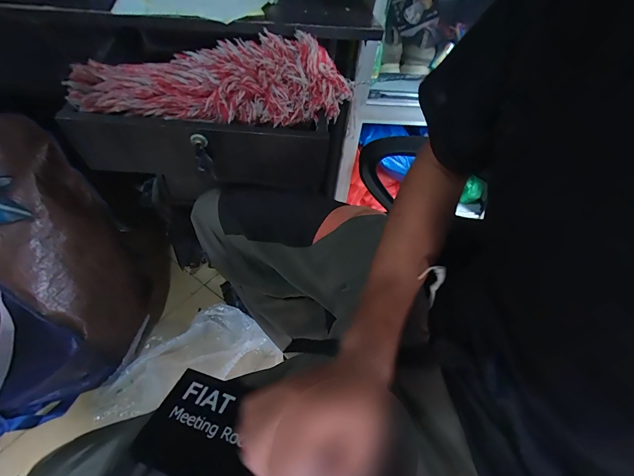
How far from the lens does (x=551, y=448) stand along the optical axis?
0.24 meters

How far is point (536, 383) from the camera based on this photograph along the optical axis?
262 mm

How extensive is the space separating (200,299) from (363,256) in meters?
0.68

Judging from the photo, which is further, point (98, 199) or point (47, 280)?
point (98, 199)

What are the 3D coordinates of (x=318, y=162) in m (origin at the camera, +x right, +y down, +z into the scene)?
(0.002, -0.136, 0.588)

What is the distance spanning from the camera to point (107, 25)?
0.48m

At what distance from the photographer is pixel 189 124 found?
401mm

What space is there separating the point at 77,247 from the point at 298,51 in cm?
57.8

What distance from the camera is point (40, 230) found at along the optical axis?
0.59m

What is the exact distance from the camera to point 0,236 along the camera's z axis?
1.895 ft

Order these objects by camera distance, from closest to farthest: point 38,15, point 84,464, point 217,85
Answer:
point 84,464 < point 217,85 < point 38,15

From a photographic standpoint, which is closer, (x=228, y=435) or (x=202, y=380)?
(x=228, y=435)

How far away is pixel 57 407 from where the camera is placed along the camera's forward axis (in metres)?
0.74

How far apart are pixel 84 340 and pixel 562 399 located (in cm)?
76.9

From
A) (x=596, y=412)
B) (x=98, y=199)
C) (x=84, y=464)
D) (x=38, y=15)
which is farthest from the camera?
(x=98, y=199)

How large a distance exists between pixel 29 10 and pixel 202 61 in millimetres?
262

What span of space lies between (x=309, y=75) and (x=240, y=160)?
0.506ft

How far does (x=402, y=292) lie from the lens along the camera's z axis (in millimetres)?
333

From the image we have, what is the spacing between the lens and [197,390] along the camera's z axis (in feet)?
1.06

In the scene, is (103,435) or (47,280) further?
(47,280)

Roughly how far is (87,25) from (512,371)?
0.69m

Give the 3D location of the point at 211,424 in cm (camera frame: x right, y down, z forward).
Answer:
(-9.6, 16.9, 29.6)

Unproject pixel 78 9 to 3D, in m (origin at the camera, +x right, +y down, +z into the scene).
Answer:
(-0.319, -0.306, 0.436)
